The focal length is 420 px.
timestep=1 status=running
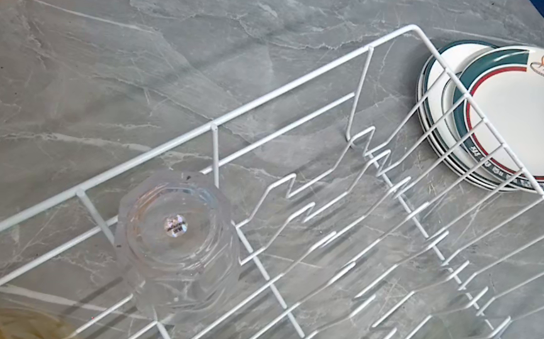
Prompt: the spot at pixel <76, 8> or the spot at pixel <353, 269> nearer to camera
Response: The spot at pixel <353, 269>.

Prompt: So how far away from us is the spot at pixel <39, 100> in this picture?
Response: Roughly 0.41 meters.

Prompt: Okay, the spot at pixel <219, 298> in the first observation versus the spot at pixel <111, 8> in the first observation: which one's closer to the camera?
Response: The spot at pixel <219, 298> in the first observation.

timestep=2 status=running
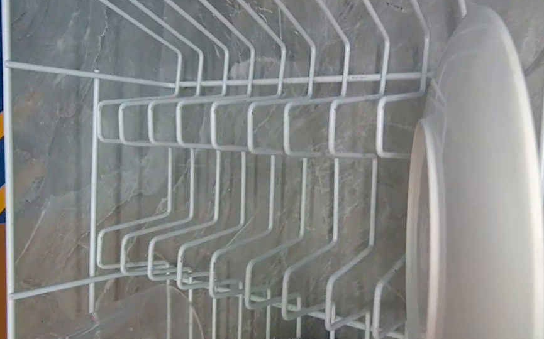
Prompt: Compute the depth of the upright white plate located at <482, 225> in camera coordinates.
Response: Roughly 0.10 meters.

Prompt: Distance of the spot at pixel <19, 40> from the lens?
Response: Roughly 0.53 meters.

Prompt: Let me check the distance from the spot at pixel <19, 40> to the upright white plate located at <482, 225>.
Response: Roughly 0.56 meters.

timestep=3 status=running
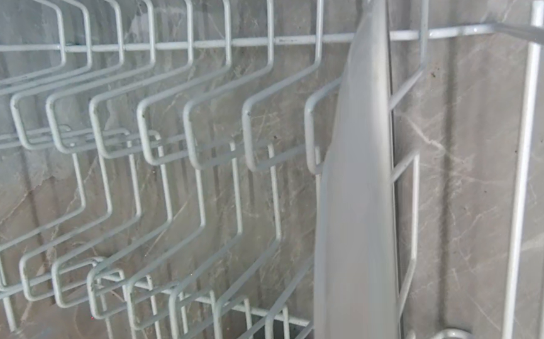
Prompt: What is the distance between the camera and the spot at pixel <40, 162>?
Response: Roughly 0.37 meters.

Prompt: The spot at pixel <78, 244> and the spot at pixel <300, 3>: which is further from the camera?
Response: The spot at pixel <78, 244>.

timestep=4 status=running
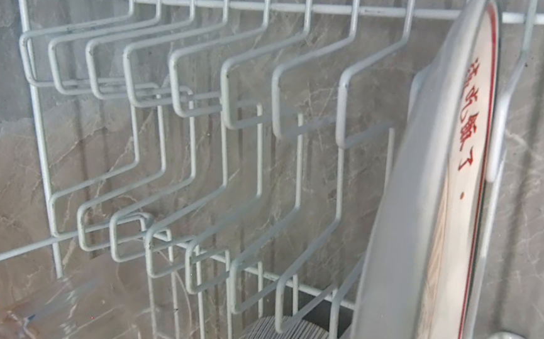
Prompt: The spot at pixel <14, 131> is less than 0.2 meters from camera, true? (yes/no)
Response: No.

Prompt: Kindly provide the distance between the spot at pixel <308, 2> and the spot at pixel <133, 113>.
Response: Roughly 0.16 meters.

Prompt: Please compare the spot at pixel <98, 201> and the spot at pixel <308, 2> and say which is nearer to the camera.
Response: The spot at pixel <308, 2>.

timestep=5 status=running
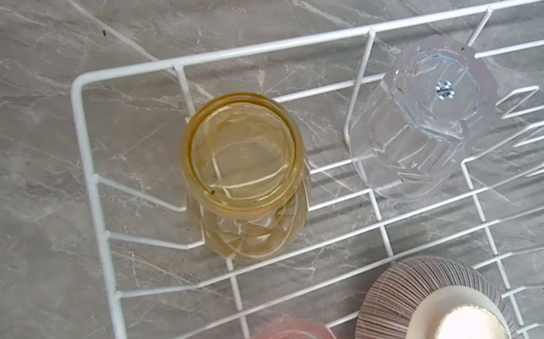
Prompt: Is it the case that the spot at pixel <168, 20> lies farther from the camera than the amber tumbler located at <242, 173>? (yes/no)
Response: Yes.

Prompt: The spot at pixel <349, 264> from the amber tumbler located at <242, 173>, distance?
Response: Roughly 0.14 meters.

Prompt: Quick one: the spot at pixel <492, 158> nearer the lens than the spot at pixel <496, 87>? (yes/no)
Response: No.

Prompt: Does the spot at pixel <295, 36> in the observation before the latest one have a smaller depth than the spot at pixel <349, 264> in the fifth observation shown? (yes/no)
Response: Yes.

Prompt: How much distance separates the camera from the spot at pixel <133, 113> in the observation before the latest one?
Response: Roughly 0.33 meters.

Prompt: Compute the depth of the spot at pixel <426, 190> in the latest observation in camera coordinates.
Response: Roughly 0.33 meters.

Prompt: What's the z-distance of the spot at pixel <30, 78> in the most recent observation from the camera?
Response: Roughly 0.35 meters.

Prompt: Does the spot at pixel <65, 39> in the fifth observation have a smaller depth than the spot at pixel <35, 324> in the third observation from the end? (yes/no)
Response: No.

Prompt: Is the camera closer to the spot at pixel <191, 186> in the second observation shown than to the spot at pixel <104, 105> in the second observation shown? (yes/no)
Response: Yes.

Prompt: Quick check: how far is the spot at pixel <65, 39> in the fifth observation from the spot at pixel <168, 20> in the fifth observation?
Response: Roughly 0.08 meters.

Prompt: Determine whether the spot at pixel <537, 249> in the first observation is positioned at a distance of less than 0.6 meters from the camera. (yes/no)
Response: Yes.

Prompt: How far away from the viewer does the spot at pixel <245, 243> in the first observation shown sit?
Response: Roughly 0.37 meters.

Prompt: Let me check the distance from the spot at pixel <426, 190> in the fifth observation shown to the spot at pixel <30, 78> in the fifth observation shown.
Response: Roughly 0.31 meters.

